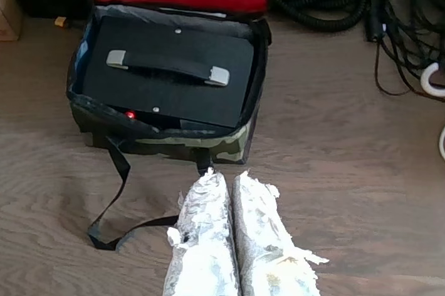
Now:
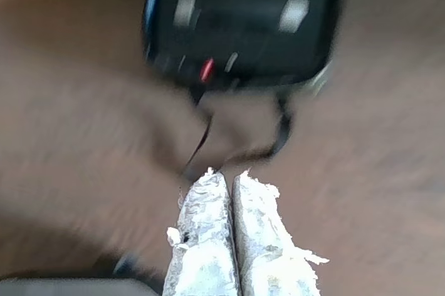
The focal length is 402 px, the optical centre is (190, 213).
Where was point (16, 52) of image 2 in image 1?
out of view
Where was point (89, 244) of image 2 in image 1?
out of view
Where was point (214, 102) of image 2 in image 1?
[132, 166]
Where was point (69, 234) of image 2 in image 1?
out of view
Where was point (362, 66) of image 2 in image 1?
[277, 149]
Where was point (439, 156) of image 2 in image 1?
[349, 238]
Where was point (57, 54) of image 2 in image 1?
out of view
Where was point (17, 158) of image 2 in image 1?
out of view
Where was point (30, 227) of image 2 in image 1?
out of view
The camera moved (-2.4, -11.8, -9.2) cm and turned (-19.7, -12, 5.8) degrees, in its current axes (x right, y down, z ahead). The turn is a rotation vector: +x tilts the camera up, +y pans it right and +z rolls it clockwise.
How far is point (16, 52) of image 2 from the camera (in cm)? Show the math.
Same point in image 1: out of view, so can't triangulate
Depth by eye ≈ 87.7 cm
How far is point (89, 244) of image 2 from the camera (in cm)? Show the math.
Same point in image 1: out of view, so can't triangulate
Depth by eye ≈ 86.3 cm
